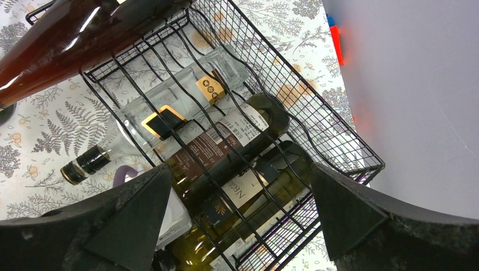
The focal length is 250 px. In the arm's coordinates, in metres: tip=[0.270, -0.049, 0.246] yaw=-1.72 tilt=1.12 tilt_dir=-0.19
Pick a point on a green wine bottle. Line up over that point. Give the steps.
Green wine bottle: at (195, 253)
Where the gripper would land: (229, 184)
Offset right in the image ≈ -0.040 m
Offset up in the image ≈ -0.080 m
Image right, in the arm's axes = (cos(yaw), sin(yaw)) = (cos(-1.72), sin(-1.72)) = (-0.149, -0.989)
Image up, in the arm's axes = (-sin(yaw), cos(yaw)) = (0.989, -0.149)
Move = offset right × image right + offset up × image up = -0.040 × (-0.149, -0.989) + (-0.080) × (0.989, -0.149) = (-0.073, 0.051) m
Goal = tip + move = (0.270, -0.049) + (-0.073, 0.051) = (0.197, 0.002) m
Length of the move = √((-0.073)² + 0.051²) = 0.089 m
Lined up to begin with (within 0.02 m)? 0.089 ≥ 0.02, so no
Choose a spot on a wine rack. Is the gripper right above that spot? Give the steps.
Wine rack: at (328, 149)
Where the gripper would land: (229, 184)
Offset right in the image ≈ 0.162 m
Offset up in the image ≈ 0.060 m
Image right, in the arm's axes = (cos(yaw), sin(yaw)) = (cos(-1.72), sin(-1.72)) = (-0.149, -0.989)
Image up, in the arm's axes = (-sin(yaw), cos(yaw)) = (0.989, -0.149)
Move = offset right × image right + offset up × image up = 0.162 × (-0.149, -0.989) + 0.060 × (0.989, -0.149) = (0.035, -0.169) m
Goal = tip + move = (0.270, -0.049) + (0.035, -0.169) = (0.305, -0.218) m
Length of the move = √(0.035² + (-0.169)²) = 0.173 m
Lined up (within 0.02 m)? 0.173 ≥ 0.02, so no
